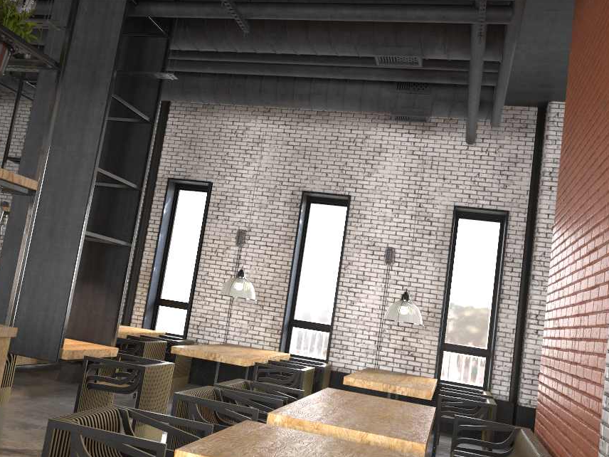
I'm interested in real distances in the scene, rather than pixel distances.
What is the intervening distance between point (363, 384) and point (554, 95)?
5.07 meters

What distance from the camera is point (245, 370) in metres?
10.0

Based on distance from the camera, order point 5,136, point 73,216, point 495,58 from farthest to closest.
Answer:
1. point 5,136
2. point 495,58
3. point 73,216

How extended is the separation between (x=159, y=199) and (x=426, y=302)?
4.84 metres

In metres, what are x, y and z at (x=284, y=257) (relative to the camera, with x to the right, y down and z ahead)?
(-0.33, 0.47, 10.22)

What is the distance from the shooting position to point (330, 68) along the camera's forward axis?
817 centimetres

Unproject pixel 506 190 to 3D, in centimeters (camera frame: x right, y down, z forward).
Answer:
(304, -57, 959)

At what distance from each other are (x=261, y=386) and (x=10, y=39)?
354 centimetres

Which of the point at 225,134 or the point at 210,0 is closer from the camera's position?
the point at 210,0

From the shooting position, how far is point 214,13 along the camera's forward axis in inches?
246

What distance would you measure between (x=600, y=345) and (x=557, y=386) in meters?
1.38

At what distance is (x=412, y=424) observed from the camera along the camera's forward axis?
178 inches

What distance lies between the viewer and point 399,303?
8.13m

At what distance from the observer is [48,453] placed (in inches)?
121

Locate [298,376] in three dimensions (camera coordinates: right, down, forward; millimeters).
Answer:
(-76, 1825, 7776)

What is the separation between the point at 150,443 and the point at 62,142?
156 inches

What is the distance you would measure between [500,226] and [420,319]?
2548 mm

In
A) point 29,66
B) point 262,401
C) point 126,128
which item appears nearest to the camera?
point 29,66

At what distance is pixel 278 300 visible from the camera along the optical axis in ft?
33.2

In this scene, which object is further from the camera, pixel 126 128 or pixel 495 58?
pixel 126 128

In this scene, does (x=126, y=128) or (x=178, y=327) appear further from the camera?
(x=178, y=327)

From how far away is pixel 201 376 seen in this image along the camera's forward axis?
1018 centimetres

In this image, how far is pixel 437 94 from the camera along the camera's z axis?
27.4 feet
